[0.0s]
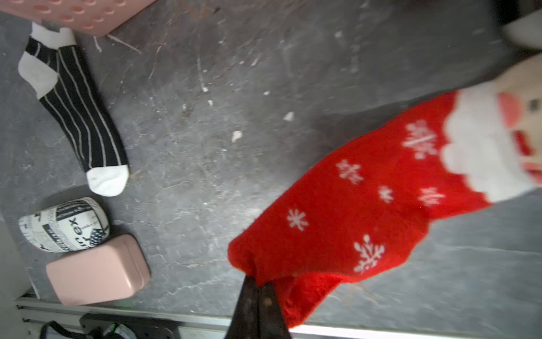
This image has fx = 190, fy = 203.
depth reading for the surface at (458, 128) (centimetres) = 11.3
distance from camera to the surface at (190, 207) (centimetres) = 21.2
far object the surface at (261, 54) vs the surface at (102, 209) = surface at (102, 209)
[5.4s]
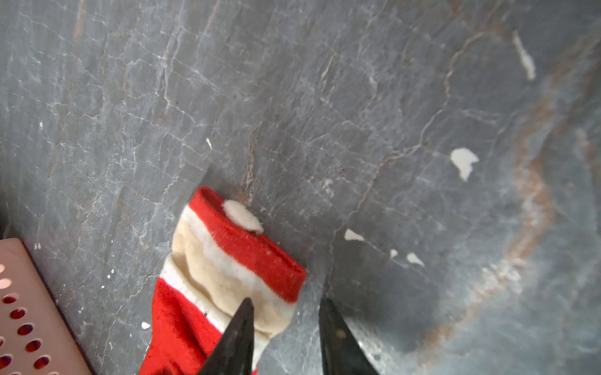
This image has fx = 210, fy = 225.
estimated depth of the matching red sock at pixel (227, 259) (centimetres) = 10.1
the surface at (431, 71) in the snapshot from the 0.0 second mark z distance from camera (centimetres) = 13.1
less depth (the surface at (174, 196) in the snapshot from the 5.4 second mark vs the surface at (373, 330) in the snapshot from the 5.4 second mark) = surface at (373, 330) in the snapshot from the 5.4 second mark
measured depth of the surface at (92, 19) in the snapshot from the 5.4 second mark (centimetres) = 13.8
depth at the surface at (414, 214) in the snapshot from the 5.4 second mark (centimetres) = 8.3
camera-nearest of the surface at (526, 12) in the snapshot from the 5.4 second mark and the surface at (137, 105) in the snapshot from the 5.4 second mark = surface at (526, 12) in the snapshot from the 5.4 second mark
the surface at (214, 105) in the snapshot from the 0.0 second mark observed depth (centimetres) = 18.0
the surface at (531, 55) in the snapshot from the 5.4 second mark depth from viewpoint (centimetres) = 6.7
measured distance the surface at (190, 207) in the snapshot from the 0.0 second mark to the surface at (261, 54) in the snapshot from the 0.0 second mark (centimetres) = 16.1
